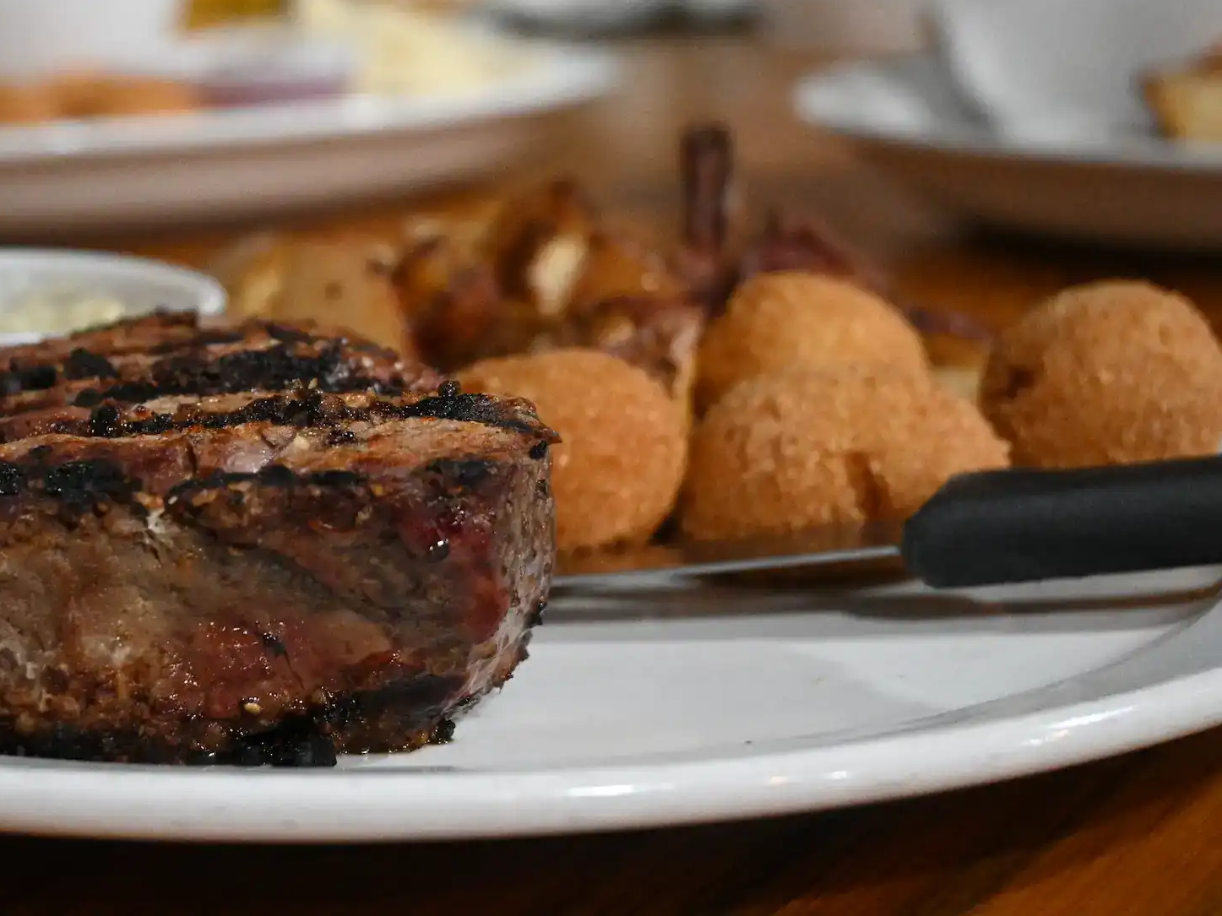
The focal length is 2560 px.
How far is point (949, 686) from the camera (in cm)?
30.9
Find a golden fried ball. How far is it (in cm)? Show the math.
Pixel: (828, 450)
Edges: (689, 475), (984, 424)
Size in the image = √((984 - 689)² + (475 - 424)²) = 299 px
Actual size ≈ 4.1 cm
Distance = focal length × actual size / size in the image = 2560 × 4.1 / 299 = 35.1 cm
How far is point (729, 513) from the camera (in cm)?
35.4
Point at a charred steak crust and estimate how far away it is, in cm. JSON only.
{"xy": [138, 549], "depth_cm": 28.9}
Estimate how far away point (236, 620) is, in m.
0.291
